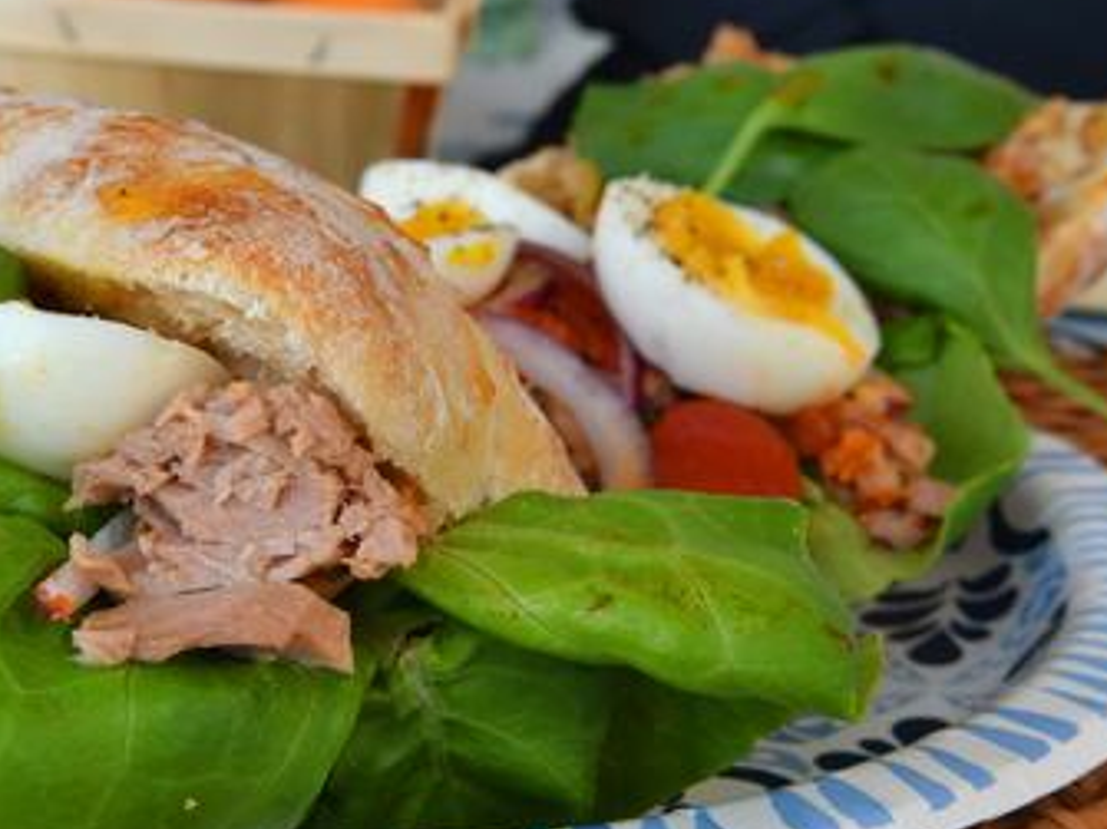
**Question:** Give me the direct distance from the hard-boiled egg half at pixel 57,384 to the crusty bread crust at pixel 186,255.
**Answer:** Straight-line distance, the hard-boiled egg half at pixel 57,384 to the crusty bread crust at pixel 186,255: 2.6 centimetres.

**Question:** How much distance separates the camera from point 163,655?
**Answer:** Point 163,655 has a depth from the camera of 42.4 centimetres.

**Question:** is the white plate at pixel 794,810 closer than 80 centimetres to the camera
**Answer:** Yes

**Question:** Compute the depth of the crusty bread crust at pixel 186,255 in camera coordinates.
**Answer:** The z-distance from the camera to the crusty bread crust at pixel 186,255 is 45.5 centimetres.

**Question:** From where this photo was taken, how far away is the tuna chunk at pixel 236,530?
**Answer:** The distance between the lens and the tuna chunk at pixel 236,530 is 44.0 centimetres.

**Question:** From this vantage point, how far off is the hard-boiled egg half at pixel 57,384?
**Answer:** Seen from the camera, the hard-boiled egg half at pixel 57,384 lies at a depth of 45.3 centimetres.

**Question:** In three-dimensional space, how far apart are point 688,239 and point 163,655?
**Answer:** A straight line from point 688,239 to point 163,655 would be 17.9 centimetres long.

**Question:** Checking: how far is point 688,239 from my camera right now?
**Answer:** Seen from the camera, point 688,239 lies at a depth of 56.9 centimetres.

